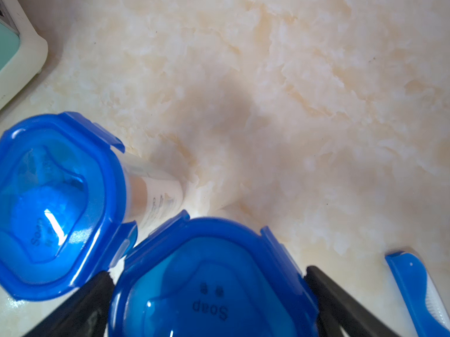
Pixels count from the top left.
the blue-and-white toothbrush at (422, 303) lateral position vs fingertips ... right 0.20 m
Image vertical correction to aim the gripper at the blue-and-white toothbrush at (422, 303) ... down
remaining fingertip advance to the blue-and-white toothbrush at (422, 303) ... 0.05 m
